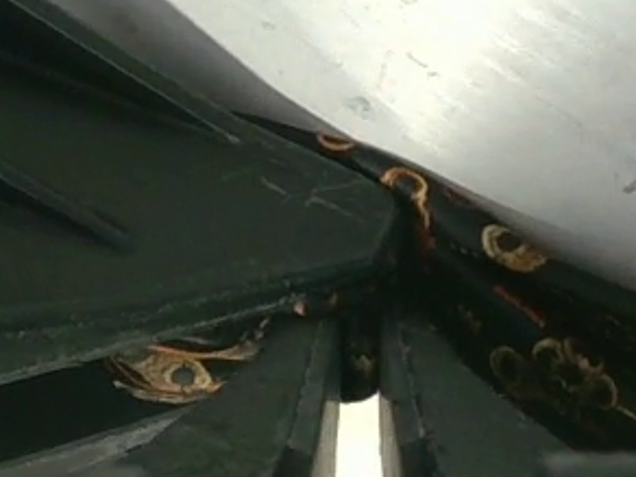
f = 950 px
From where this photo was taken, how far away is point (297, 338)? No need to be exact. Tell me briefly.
5 inches.

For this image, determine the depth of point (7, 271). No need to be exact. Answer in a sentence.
The camera is 5 inches from point (7, 271).

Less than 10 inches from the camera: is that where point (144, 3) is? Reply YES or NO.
YES.

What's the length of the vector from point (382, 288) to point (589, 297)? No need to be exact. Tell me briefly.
1 inch or so.

